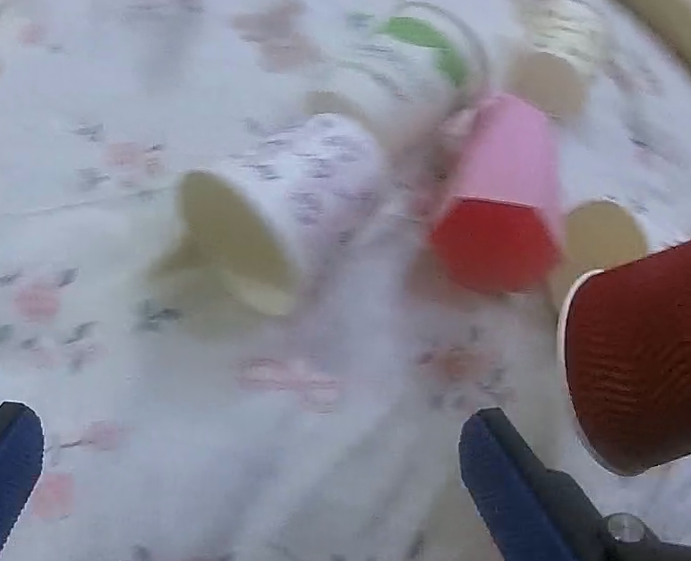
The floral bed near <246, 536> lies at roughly 7.8 inches from the camera.
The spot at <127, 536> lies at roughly 6.9 inches from the camera.
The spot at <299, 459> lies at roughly 8.6 inches from the camera.
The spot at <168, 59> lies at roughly 11.2 inches from the camera.
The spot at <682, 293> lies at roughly 6.0 inches from the camera.
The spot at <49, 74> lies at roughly 9.7 inches from the camera.
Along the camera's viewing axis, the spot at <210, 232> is 8.8 inches out.
